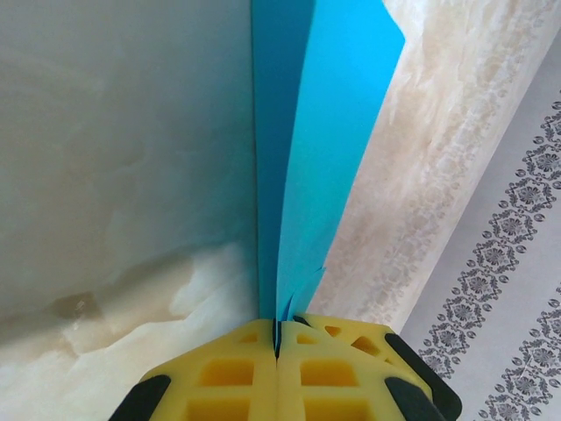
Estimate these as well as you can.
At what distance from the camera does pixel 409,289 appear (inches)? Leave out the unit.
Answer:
18.8
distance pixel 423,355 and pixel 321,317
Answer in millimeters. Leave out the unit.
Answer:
627
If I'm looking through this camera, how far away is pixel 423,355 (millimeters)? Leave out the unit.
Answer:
662
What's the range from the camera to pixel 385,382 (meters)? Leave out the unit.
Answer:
0.062
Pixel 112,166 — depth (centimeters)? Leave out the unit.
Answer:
7.3
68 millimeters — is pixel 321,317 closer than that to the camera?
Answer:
Nope.
